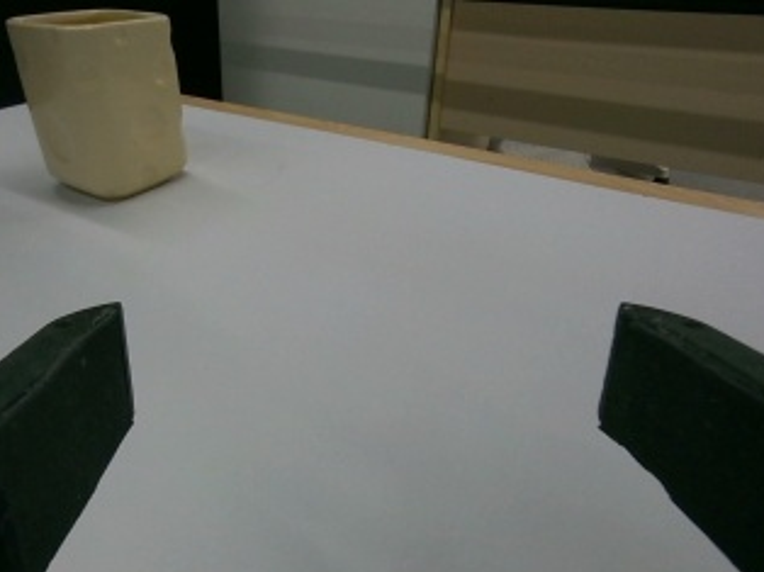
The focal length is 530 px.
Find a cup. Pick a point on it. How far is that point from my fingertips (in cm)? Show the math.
Where the fingertips would meet: at (359, 322), depth ≈ 11.2 cm
Cup: at (100, 103), depth ≈ 32.6 cm
Forward = object depth - fingertip depth = 32.6 - 11.2 = 21.4 cm
Right of the fingertips ≈ -14.3 cm
Down from the fingertips ≈ -12.3 cm
Distance = √(forward² + right² + down²) = √(21.4² + (-14.3)² + (-12.3)²) = 28.5 cm
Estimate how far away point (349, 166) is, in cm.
42.2
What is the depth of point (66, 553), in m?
0.15
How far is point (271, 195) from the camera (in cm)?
37.2
